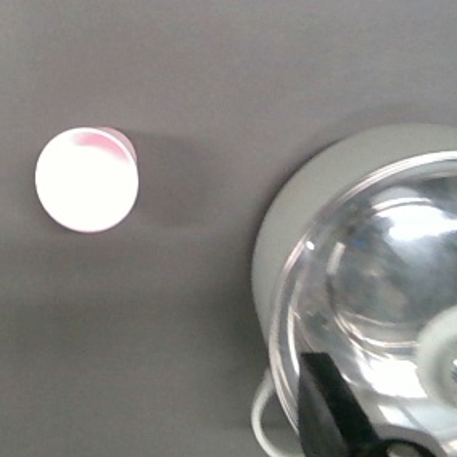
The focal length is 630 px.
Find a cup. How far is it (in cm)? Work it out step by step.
Pixel: (87, 179)
Edges: (34, 180), (139, 180)
Size in the image = 139 - 34 = 105 px
Real size ≈ 7.8 cm
Distance from the camera = focal length × real size / size in the image = 630 × 7.8 / 105 = 46.8 cm
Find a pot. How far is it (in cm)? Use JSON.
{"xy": [301, 234], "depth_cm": 40.8}
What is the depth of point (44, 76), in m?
0.533
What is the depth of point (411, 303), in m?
0.495
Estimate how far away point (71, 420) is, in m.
0.581
